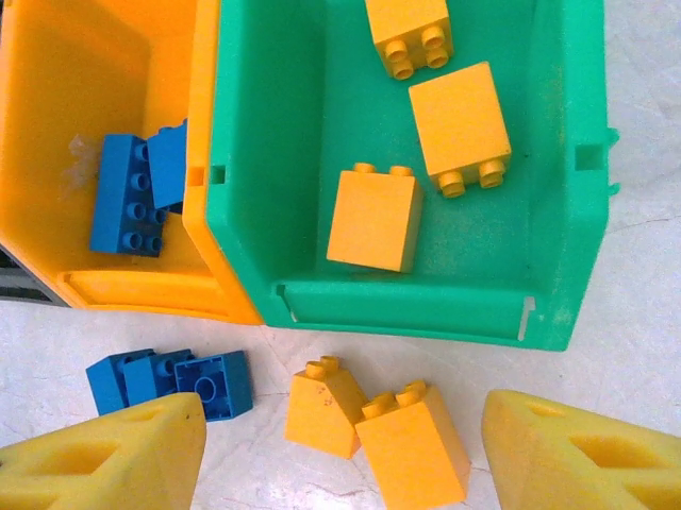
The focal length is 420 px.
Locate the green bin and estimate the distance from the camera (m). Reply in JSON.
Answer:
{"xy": [405, 307], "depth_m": 0.156}

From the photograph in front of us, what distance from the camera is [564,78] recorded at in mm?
110

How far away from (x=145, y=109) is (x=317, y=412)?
0.680 feet

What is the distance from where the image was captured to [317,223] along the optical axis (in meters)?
0.209

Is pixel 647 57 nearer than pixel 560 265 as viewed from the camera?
No

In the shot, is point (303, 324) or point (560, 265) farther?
point (303, 324)

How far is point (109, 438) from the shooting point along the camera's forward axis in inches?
2.76

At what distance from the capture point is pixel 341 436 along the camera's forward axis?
0.568 ft

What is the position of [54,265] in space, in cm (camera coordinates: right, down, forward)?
(-14.1, 0.4, 20.8)

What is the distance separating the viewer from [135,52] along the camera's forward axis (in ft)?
0.816

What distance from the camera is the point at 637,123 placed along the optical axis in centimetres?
17.0

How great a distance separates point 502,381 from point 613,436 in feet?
0.387

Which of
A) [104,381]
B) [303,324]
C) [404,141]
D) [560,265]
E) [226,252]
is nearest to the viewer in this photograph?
[560,265]

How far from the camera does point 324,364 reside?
7.36 inches

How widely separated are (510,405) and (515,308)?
0.226 ft

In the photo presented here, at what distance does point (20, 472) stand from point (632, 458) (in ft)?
0.310

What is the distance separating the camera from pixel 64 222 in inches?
8.30

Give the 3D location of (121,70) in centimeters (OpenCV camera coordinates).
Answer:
(-12.4, -10.8, 24.0)
